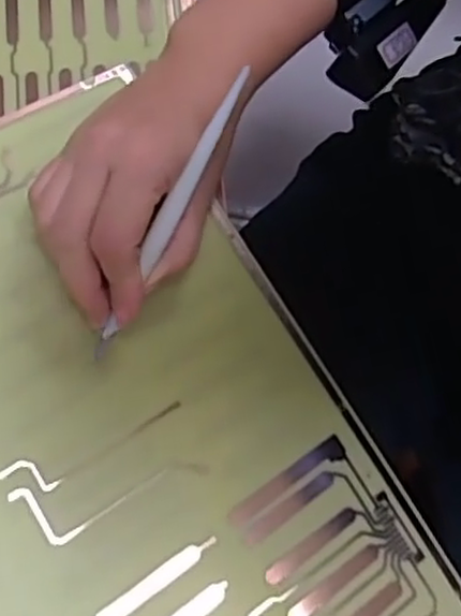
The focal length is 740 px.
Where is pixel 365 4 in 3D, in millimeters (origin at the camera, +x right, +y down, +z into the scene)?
(72, -161, 379)

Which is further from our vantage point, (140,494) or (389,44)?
(389,44)

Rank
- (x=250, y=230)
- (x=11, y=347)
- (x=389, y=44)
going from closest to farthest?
1. (x=11, y=347)
2. (x=389, y=44)
3. (x=250, y=230)

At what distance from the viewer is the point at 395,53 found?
15.12 inches

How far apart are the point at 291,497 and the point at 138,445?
0.250 feet

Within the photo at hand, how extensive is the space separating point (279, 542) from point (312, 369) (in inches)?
3.17

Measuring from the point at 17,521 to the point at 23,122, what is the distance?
0.189m

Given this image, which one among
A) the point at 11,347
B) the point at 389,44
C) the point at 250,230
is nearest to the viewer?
the point at 11,347

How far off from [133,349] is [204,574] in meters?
0.103

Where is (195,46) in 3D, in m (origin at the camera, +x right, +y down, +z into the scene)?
(-0.017, -0.131, 0.354)

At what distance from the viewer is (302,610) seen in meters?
0.358

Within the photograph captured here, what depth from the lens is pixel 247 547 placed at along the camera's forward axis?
355 millimetres

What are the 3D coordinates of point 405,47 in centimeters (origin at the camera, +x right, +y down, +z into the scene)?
(9.3, -13.9, 38.5)

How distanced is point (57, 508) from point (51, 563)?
22 mm

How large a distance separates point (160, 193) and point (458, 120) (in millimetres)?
194

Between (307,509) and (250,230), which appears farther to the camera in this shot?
(250,230)

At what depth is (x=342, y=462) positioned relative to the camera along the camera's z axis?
0.376 metres

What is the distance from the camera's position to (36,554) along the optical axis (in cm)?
32.7

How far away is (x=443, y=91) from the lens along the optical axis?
42.6 centimetres

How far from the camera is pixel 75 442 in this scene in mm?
340

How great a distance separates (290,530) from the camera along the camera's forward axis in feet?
1.192

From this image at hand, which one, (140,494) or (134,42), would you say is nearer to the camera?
(140,494)

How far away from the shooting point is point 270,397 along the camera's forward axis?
37.0 centimetres
